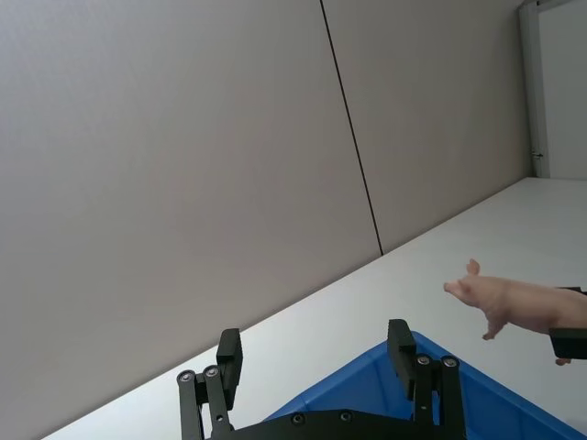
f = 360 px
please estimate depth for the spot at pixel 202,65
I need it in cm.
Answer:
48.1 centimetres
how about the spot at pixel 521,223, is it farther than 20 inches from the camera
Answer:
Yes
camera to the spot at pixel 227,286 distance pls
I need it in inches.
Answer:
21.4 inches
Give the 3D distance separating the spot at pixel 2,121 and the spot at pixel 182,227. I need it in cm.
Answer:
23.2 centimetres
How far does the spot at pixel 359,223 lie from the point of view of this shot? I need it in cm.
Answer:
63.4 centimetres
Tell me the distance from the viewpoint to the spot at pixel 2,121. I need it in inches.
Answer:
15.6 inches
